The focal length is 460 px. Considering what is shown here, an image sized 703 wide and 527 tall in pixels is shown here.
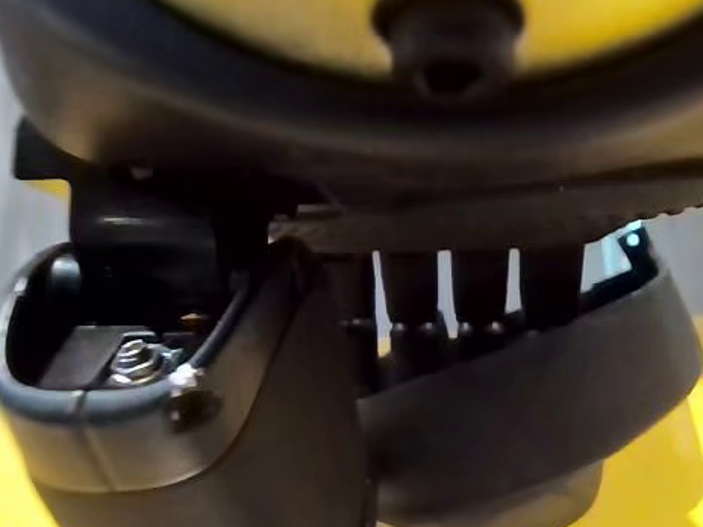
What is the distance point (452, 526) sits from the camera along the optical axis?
0.11 metres

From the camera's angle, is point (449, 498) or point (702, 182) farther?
point (449, 498)

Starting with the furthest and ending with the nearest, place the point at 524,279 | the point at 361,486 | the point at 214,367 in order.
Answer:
1. the point at 524,279
2. the point at 361,486
3. the point at 214,367

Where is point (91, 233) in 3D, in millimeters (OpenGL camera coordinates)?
(-29, 3, -55)

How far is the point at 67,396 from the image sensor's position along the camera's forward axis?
50mm

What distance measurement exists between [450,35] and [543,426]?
99mm

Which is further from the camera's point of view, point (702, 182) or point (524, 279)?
point (524, 279)

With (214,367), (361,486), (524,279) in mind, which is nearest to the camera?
(214,367)

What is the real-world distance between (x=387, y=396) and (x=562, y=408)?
0.152 ft

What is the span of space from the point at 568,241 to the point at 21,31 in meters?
0.08

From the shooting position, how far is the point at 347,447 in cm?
6.4

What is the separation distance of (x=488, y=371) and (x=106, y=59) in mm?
95

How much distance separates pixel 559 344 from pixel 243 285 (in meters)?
0.09

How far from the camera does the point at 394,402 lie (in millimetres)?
118

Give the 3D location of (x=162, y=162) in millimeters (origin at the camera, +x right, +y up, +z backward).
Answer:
(-22, 12, -58)

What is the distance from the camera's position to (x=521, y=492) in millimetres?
105

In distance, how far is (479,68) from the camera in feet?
0.14

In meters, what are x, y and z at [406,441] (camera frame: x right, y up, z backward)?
(0.013, -0.044, -0.107)

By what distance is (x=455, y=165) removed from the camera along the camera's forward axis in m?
0.05

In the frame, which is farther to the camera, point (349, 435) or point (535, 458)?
point (535, 458)

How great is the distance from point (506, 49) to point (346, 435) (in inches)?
2.03

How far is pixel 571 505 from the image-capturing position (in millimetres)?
115

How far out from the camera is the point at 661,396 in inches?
4.80
